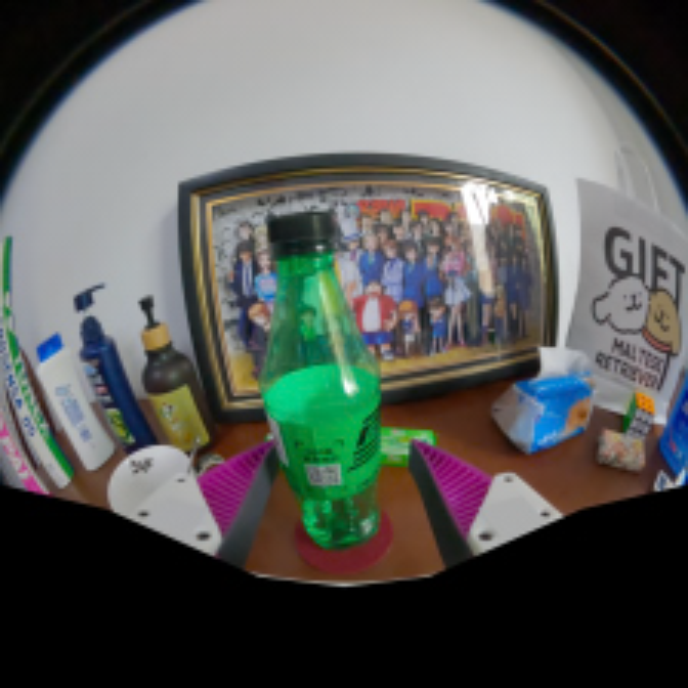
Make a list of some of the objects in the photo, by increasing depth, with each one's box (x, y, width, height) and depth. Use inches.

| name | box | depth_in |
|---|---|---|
| green plastic bottle | [258, 212, 123, 338] | 4.5 |
| red round coaster | [295, 513, 98, 61] | 6.9 |
| blue tissue pack | [491, 375, 102, 80] | 9.3 |
| dark pump bottle | [138, 295, 77, 157] | 10.2 |
| green packet | [381, 427, 55, 40] | 11.3 |
| framed anime picture | [178, 154, 381, 267] | 14.1 |

